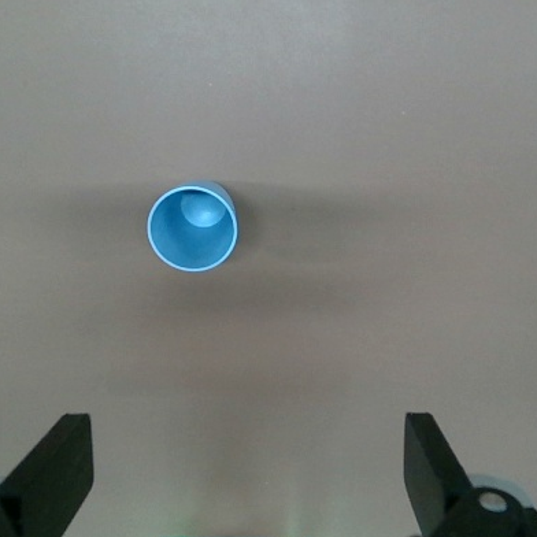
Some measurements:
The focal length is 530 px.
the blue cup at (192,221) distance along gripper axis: 40.9 centimeters
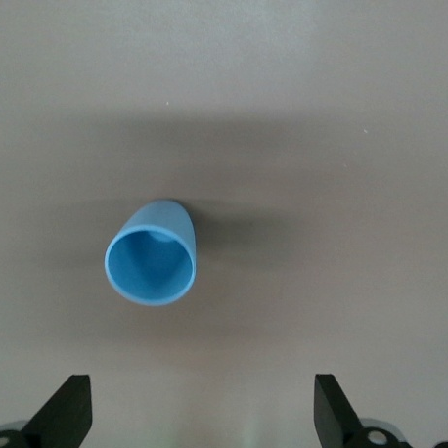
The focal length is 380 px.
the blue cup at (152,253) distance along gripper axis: 26.1 centimeters
